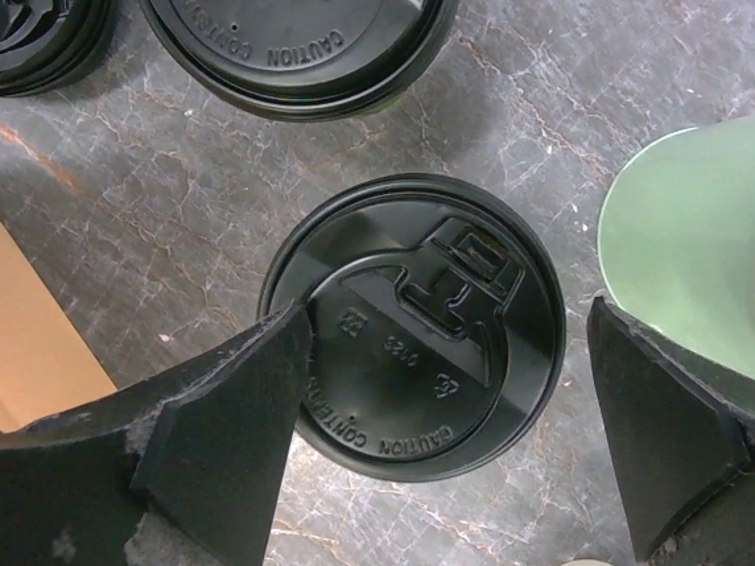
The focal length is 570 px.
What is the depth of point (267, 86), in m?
0.151
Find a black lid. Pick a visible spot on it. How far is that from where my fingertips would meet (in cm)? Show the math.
Where the fingertips would meet: pixel (447, 315), depth ≈ 15.0 cm
Black lid: pixel (416, 268), depth ≈ 15.3 cm
Forward = object depth − fingertip depth = 15.3 − 15.0 = 0.3 cm
Right of the fingertips ≈ -0.8 cm
Down from the fingertips ≈ -1.2 cm
Straight-line distance = √(forward² + right² + down²) = √(0.3² + (-0.8)² + (-1.2)²) = 1.5 cm
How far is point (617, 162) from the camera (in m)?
0.273
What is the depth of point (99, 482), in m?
0.062
